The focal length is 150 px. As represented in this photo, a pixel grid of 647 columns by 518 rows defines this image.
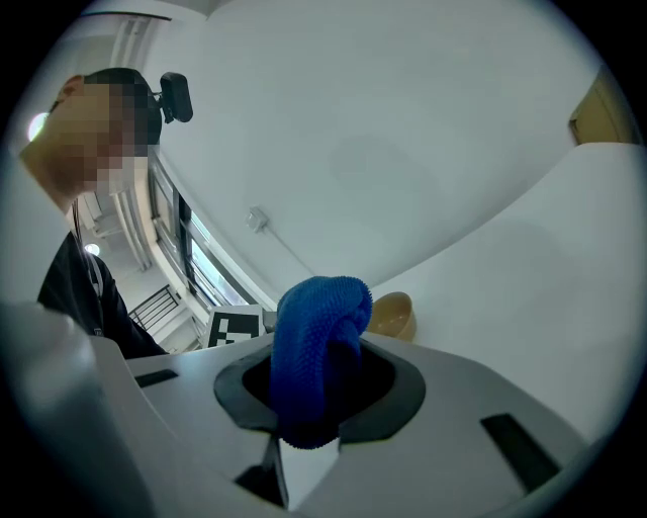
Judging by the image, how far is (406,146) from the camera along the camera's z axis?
306mm

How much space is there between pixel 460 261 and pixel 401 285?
145 millimetres

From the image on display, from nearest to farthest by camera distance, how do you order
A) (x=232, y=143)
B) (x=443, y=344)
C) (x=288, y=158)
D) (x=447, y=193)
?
(x=443, y=344) → (x=447, y=193) → (x=288, y=158) → (x=232, y=143)

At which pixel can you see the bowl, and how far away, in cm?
(392, 316), 26.4 cm

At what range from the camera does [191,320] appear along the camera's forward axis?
12.160ft

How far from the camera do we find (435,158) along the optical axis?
28.9 centimetres

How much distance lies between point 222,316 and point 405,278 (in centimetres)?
37.9

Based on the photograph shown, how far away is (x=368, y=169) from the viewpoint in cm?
37.5

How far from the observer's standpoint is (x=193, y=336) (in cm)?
457.3

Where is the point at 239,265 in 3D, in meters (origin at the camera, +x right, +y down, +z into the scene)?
(-0.486, 0.057, 0.802)

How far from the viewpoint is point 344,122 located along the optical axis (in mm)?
336

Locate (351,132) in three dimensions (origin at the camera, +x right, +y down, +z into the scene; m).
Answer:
(0.071, -0.330, 0.342)

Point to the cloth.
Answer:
[318, 344]

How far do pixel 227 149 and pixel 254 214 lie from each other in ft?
1.07

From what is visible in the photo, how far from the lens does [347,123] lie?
1.097 ft

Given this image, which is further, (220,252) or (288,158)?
(220,252)

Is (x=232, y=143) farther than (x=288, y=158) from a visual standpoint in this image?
Yes

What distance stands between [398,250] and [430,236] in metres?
0.10

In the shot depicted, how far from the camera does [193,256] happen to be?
76.45 inches
